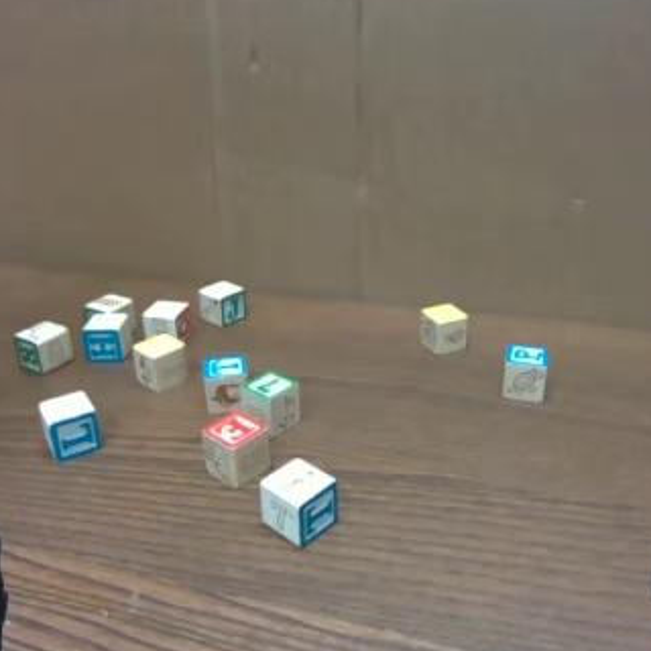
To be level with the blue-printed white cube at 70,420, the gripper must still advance 28.0 centimeters.
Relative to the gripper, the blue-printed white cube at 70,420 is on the left.
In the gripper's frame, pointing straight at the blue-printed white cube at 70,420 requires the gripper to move down.
